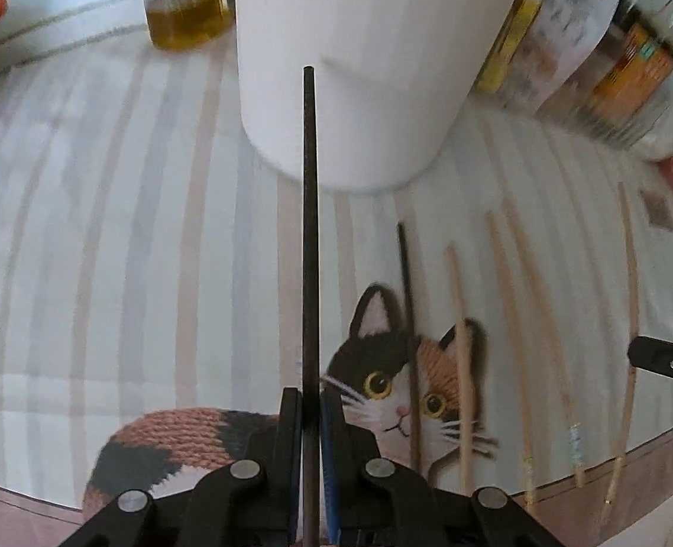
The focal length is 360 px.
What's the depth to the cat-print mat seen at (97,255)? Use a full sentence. The image puts the cat-print mat seen at (97,255) at a depth of 20.7 cm.
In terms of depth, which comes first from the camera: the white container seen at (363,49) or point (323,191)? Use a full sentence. The nearer to the camera, of the white container seen at (363,49) and point (323,191), is the white container seen at (363,49).
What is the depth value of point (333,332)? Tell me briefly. The camera sees point (333,332) at a depth of 21.2 cm.
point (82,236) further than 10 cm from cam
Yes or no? Yes.
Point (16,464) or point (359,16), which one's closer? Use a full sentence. Of point (359,16) and point (16,464), the one in front from the camera's view is point (359,16).
